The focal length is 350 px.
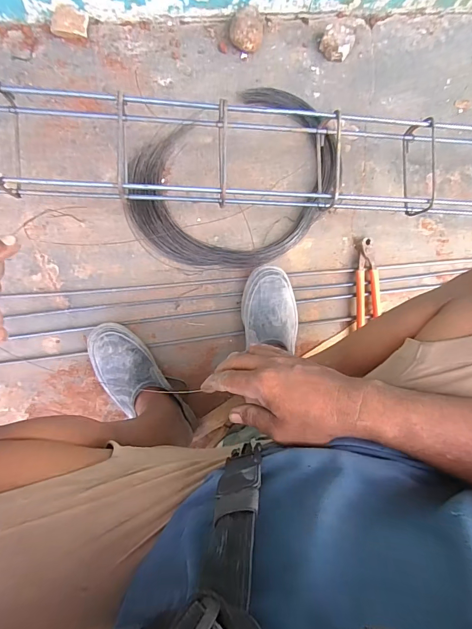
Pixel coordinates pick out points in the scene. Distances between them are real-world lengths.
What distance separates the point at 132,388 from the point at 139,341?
9.5 cm

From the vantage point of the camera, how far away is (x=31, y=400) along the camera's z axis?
0.722m

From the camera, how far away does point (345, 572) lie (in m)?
0.212

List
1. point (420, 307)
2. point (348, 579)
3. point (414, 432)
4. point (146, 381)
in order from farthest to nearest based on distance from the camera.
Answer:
1. point (146, 381)
2. point (420, 307)
3. point (414, 432)
4. point (348, 579)

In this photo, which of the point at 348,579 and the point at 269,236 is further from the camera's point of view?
the point at 269,236

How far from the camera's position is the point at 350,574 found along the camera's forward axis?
21.1 cm

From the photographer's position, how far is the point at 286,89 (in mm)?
738

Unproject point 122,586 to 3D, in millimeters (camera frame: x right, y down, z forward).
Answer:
(-98, 234, 303)

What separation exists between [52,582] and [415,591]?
265 mm

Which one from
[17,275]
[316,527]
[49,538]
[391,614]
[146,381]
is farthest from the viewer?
[17,275]

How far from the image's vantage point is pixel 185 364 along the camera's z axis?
0.731 metres

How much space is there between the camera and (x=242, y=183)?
0.747 metres

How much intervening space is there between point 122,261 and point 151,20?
50.5 cm

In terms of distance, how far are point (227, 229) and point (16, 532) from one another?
604mm

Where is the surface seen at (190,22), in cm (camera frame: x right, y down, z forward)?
(-9.4, -60.8, 73.2)

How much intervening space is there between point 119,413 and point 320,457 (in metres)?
0.528

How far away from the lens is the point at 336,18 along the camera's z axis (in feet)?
2.438

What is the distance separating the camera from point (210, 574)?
0.214 meters

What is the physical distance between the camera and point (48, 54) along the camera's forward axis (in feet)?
2.375

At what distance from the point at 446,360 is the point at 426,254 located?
46.3cm

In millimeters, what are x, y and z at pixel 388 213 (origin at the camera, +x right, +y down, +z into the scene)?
(325, -215, 750)

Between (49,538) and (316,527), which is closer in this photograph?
(316,527)
